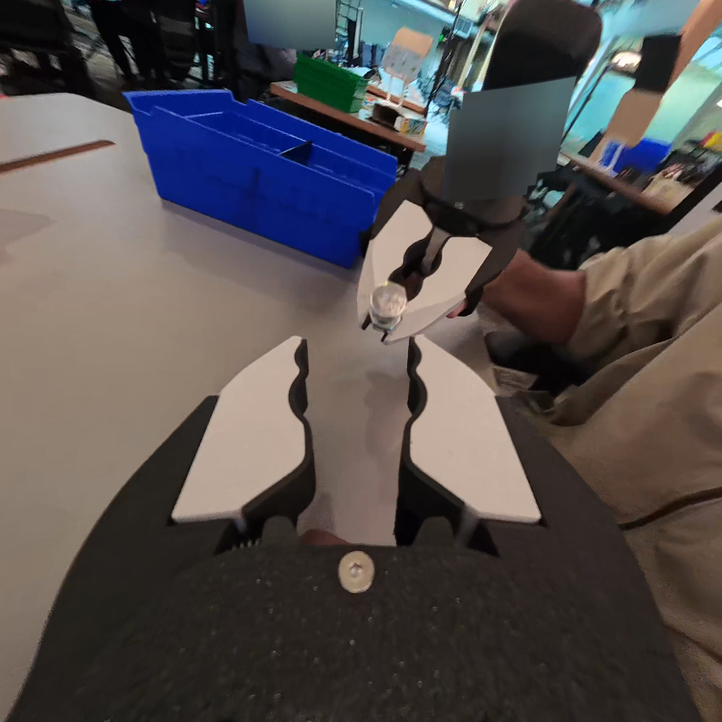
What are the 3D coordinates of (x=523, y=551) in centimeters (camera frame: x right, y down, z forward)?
(3.0, 3.5, 5.5)

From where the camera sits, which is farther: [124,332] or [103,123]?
[103,123]

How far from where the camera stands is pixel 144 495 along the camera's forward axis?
0.211 ft

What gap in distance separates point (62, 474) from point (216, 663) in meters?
0.195

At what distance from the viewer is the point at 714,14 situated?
2.441 metres

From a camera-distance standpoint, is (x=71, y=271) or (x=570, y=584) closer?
(x=570, y=584)

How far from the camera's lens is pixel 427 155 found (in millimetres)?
4857

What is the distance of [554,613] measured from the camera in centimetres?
4.5

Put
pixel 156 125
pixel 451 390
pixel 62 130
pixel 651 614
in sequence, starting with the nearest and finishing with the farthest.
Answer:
pixel 651 614, pixel 451 390, pixel 156 125, pixel 62 130

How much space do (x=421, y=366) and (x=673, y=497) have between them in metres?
0.326

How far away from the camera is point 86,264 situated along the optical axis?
0.912ft

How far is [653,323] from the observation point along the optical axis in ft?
1.090

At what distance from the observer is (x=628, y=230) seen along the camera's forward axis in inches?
70.73

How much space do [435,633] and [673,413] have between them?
1.173 feet

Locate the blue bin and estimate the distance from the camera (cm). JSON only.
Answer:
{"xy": [273, 187], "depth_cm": 34.5}

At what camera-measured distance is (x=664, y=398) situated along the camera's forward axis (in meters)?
0.282

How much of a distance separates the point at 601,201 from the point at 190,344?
234.9cm

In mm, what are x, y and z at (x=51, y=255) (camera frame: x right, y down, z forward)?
(-280, -95, 274)
